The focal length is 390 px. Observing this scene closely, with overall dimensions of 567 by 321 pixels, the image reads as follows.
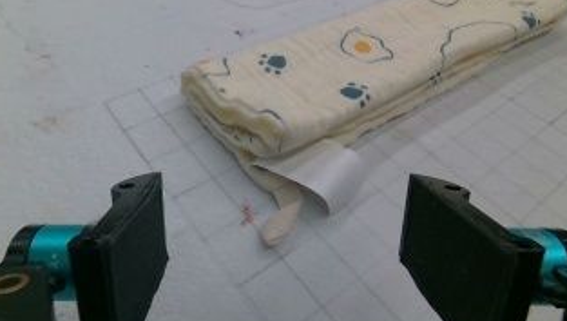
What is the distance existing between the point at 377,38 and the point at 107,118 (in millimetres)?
154

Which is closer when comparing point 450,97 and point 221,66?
point 221,66

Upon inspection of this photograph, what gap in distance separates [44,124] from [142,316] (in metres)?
0.143

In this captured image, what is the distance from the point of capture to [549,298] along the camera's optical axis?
0.077 meters

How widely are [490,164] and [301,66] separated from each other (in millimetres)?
107

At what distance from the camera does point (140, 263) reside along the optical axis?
7.9cm

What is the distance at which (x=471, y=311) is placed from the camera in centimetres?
7.9

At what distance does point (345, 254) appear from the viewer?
0.160 meters

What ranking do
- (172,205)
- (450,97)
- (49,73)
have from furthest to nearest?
(450,97) → (49,73) → (172,205)

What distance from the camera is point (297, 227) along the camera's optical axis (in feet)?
0.542

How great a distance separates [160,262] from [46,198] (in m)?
0.094

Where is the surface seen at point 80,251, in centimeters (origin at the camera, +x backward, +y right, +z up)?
(-6.4, -3.5, -1.6)

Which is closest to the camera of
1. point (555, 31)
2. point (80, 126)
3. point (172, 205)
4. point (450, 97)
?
point (172, 205)

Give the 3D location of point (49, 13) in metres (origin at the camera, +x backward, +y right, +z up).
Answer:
(-0.241, -0.149, 0.094)

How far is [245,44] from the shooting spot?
0.814 ft

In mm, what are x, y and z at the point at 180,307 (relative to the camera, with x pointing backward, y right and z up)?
(-135, -37, -52)

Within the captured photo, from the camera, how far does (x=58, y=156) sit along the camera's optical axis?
0.169m

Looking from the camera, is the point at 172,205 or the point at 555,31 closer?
the point at 172,205

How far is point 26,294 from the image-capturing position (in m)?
0.057

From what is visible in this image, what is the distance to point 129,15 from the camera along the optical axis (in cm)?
25.2

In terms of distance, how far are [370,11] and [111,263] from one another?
0.228 metres

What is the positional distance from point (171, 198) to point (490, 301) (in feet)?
0.410

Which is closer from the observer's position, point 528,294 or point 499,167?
point 528,294
